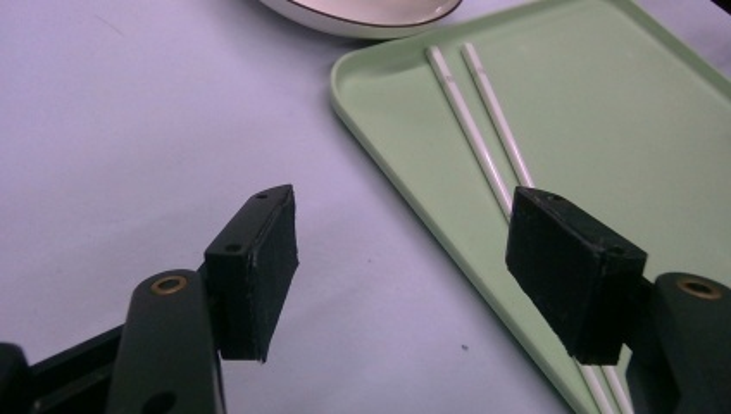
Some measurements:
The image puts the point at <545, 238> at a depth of 3.5 inches.
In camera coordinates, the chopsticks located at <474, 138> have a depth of 8.9 inches.
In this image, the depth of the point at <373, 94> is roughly 8.9 inches.
